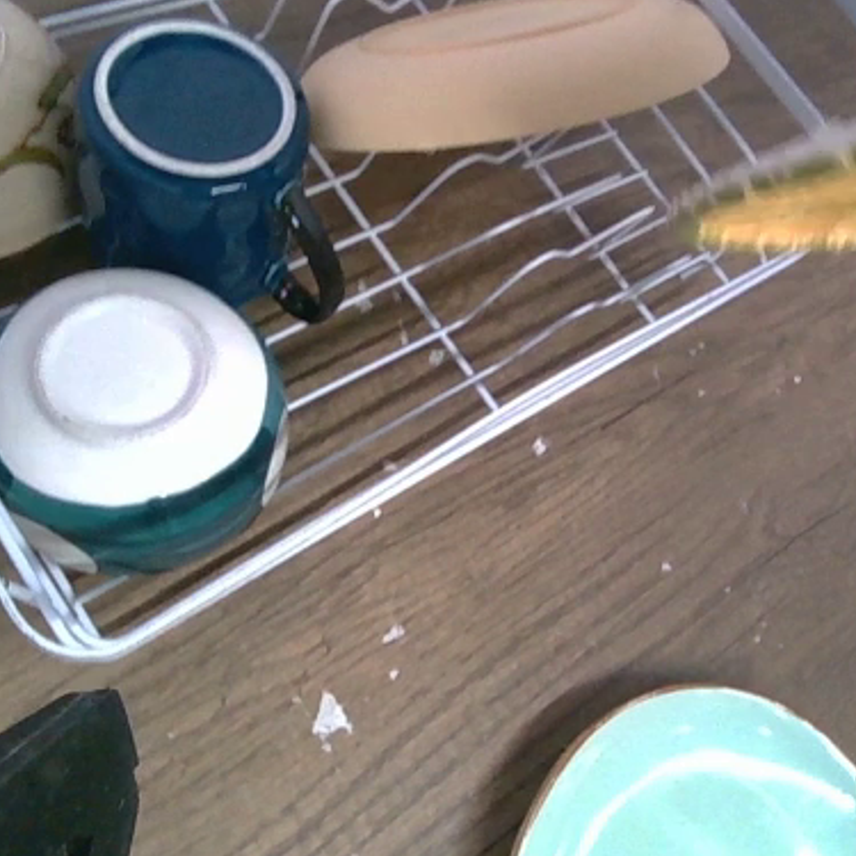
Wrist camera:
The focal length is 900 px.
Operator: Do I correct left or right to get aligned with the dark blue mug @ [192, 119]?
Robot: Left.
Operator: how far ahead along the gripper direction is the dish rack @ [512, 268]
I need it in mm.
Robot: Still 394mm.
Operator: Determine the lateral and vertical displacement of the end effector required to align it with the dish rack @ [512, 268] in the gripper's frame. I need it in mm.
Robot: You'd move 9mm right and 59mm down.
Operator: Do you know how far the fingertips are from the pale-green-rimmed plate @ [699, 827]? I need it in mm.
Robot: 332mm.
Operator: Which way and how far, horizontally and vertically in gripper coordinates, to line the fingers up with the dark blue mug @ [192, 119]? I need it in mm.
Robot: Shift 109mm left and 33mm up.
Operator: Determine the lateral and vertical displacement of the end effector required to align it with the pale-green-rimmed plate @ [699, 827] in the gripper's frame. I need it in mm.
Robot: You'd move 88mm right and 250mm down.
